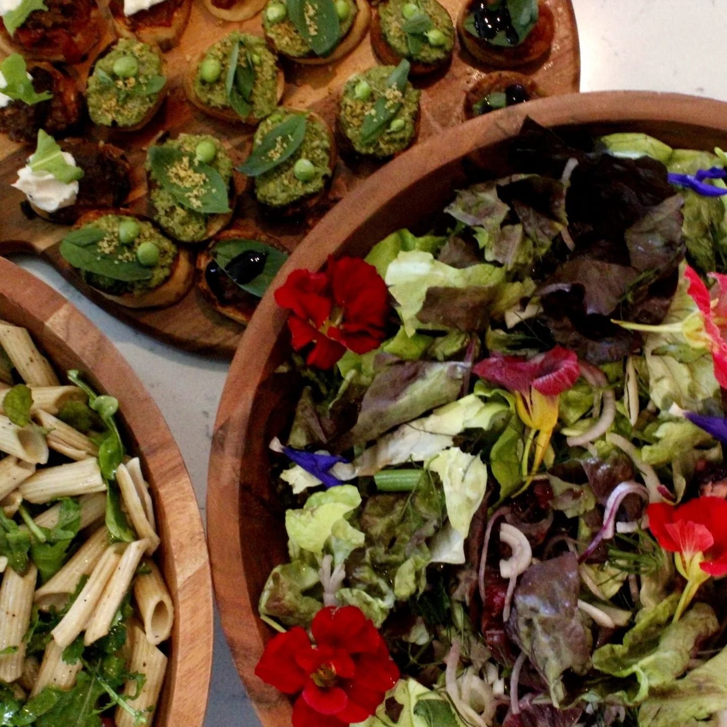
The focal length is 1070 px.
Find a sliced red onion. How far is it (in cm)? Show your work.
Pixel: (612, 514)
Edge pixels: (581, 562), (634, 482)
Apparent span = √((634 − 581)² + (562 − 482)²) = 96 px
True span ≈ 3.7 cm
Depth = focal length × true span ÷ apparent span = 1070 × 3.7 ÷ 96 = 41.2 cm
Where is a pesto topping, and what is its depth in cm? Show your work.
Pixel: (186, 178)
Edge pixels: (172, 236), (202, 135)
Apparent span = √((202 − 172)² + (236 − 135)²) = 105 px
True span ≈ 5.2 cm
Depth = focal length × true span ÷ apparent span = 1070 × 5.2 ÷ 105 = 53.0 cm
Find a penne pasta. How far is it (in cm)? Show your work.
Pixel: (87, 599)
Edge pixels: (59, 645), (116, 547)
Apparent span = √((116 − 59)² + (645 − 547)²) = 113 px
True span ≈ 4.6 cm
Depth = focal length × true span ÷ apparent span = 1070 × 4.6 ÷ 113 = 43.6 cm
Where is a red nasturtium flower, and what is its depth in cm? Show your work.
Pixel: (336, 310)
Edge pixels: (288, 325), (386, 292)
Apparent span = √((386 − 288)² + (325 − 292)²) = 103 px
True span ≈ 4.2 cm
Depth = focal length × true span ÷ apparent span = 1070 × 4.2 ÷ 103 = 43.6 cm
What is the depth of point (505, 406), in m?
0.423
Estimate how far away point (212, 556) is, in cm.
42.9
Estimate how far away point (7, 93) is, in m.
0.513
